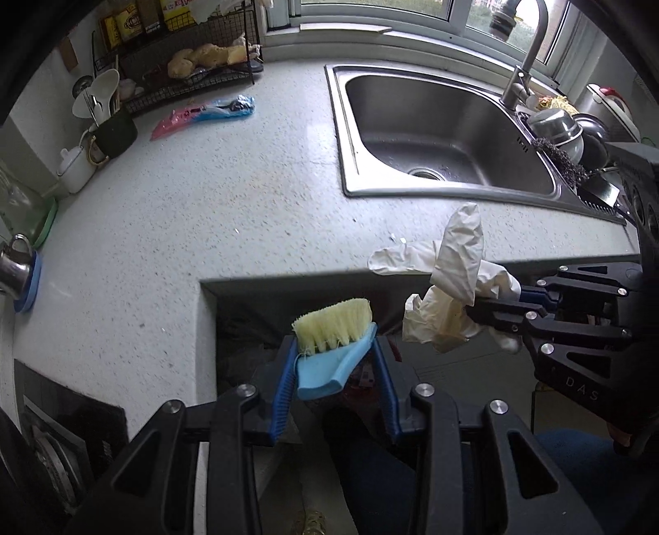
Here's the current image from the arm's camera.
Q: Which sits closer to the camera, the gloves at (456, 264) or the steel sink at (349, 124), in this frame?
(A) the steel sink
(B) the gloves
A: (B)
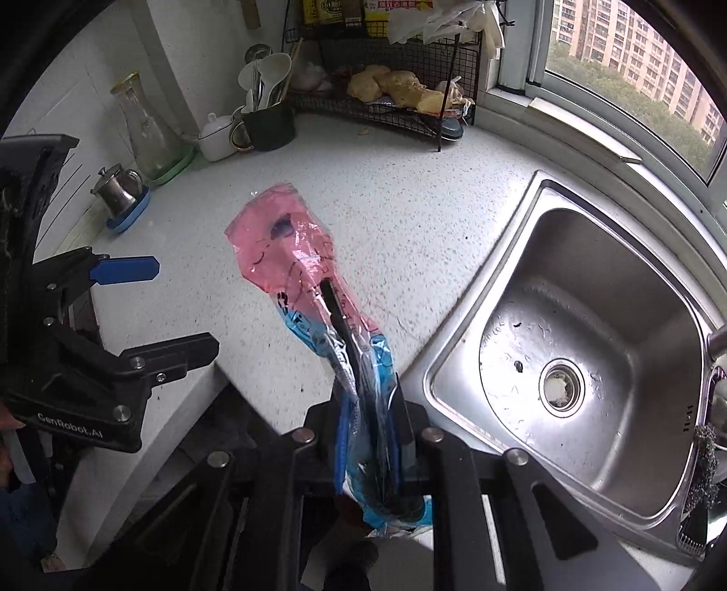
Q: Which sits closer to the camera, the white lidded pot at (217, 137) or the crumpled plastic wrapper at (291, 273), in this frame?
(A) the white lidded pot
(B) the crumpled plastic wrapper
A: (B)
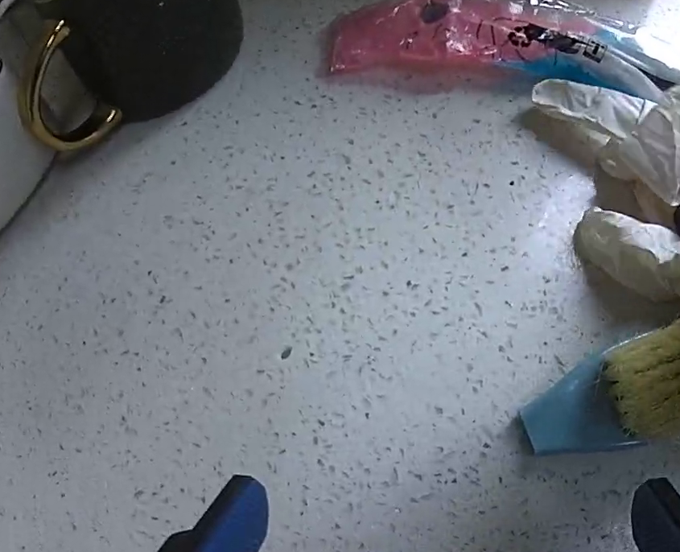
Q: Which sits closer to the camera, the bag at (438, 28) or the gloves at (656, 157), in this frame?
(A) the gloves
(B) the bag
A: (A)
